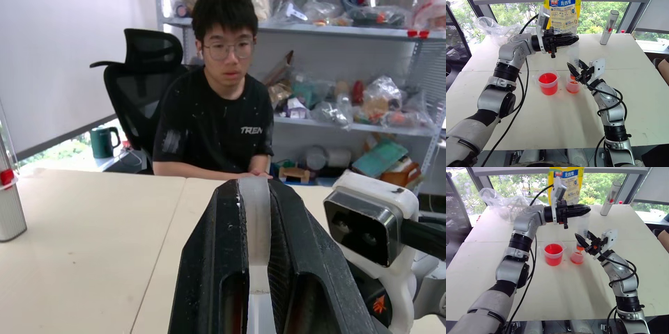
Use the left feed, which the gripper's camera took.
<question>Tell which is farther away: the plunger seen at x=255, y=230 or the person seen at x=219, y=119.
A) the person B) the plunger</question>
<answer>A</answer>
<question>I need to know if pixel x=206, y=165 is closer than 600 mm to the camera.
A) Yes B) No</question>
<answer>B</answer>
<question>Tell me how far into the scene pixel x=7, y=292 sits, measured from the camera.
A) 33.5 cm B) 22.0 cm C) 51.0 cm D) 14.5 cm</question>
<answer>A</answer>
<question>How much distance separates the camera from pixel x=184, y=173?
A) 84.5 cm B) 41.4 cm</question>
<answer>A</answer>
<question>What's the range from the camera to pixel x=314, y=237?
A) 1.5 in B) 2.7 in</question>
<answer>B</answer>
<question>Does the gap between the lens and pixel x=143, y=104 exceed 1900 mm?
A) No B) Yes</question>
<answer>A</answer>
